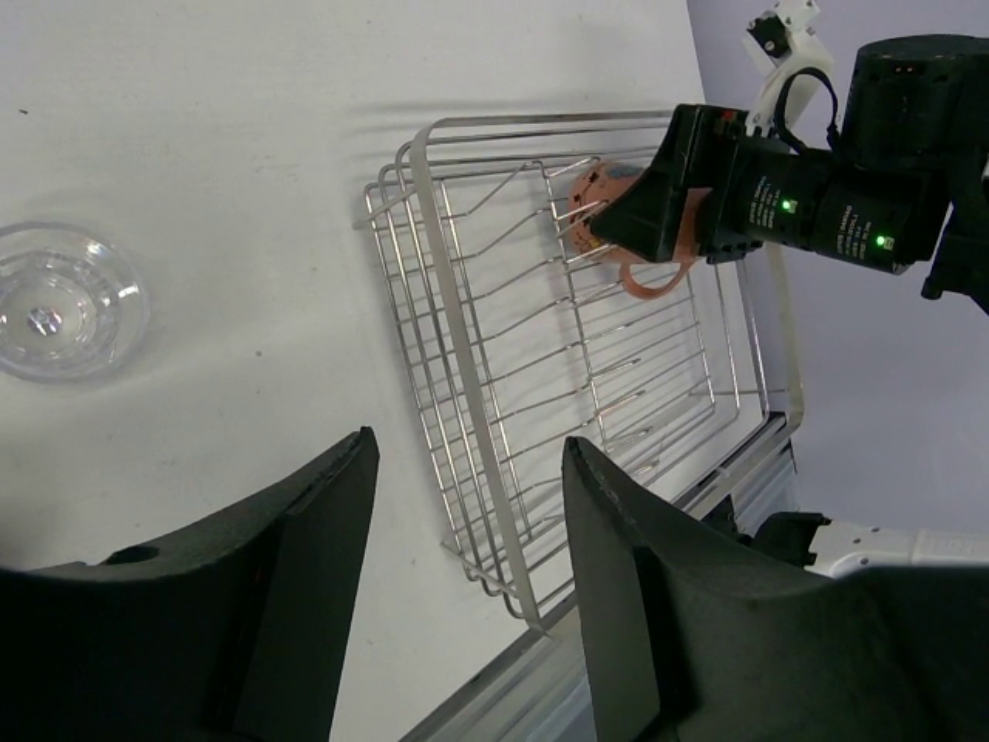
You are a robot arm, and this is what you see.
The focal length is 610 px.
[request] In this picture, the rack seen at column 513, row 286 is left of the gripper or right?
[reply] Right.
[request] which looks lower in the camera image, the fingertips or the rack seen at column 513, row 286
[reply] The fingertips.
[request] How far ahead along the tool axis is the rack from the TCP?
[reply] Approximately 28.9 cm.
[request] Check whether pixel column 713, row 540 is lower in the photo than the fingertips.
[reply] Yes.
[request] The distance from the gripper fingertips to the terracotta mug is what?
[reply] Approximately 36.7 cm.
